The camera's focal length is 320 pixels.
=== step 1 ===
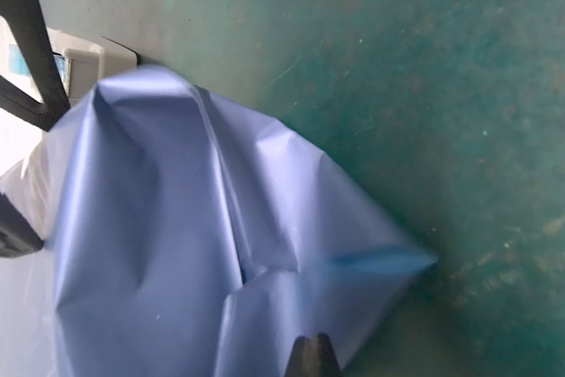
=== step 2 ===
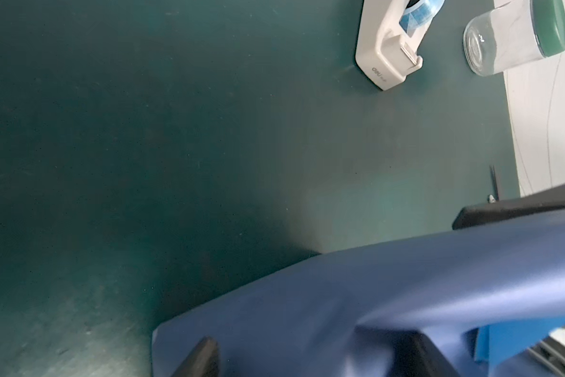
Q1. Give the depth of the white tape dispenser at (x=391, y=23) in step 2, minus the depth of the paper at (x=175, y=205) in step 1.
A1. 18 centimetres

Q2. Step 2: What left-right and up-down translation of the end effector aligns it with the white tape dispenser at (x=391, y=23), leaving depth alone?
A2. right: 8 centimetres / up: 7 centimetres

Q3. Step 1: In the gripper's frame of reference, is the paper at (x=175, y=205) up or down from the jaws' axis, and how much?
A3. up: 3 centimetres

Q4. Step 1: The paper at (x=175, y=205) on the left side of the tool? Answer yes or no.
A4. yes

